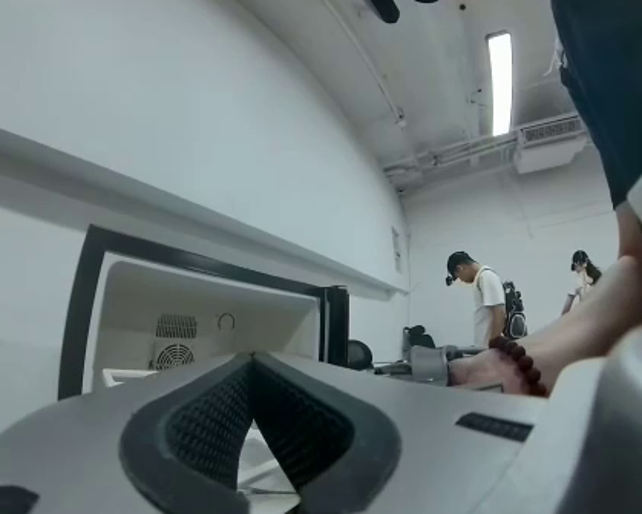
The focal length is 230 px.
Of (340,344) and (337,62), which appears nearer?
(340,344)

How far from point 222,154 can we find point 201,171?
13.7 centimetres

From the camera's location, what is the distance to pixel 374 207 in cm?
224.1

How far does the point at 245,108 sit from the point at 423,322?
3.014 meters

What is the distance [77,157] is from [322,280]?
51.26 inches

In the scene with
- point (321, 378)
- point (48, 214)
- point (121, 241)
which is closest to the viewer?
point (321, 378)

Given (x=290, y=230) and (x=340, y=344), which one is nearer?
(x=340, y=344)

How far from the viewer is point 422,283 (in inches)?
121.57

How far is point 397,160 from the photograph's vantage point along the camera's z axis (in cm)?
282.7

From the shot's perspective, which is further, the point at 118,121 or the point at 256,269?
the point at 256,269

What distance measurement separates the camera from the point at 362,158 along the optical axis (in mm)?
2242

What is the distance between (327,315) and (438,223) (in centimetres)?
321.4

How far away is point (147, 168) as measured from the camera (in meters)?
0.492

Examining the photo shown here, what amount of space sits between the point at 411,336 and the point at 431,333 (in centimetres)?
30.1

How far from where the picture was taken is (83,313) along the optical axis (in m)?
0.120

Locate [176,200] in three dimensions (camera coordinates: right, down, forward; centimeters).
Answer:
(-42.6, -17.1, 58.9)

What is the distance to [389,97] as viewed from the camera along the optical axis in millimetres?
1748

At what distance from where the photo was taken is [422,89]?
6.501 feet

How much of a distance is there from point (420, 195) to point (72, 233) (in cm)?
378.7

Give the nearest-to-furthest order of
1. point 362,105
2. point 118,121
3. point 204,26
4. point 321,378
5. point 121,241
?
1. point 321,378
2. point 121,241
3. point 118,121
4. point 204,26
5. point 362,105

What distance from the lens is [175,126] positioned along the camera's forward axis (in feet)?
1.894

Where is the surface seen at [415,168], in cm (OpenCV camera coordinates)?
(127.5, -112.0, 294.1)

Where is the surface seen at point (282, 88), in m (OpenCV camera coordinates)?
(-0.181, -1.031, 1.202)
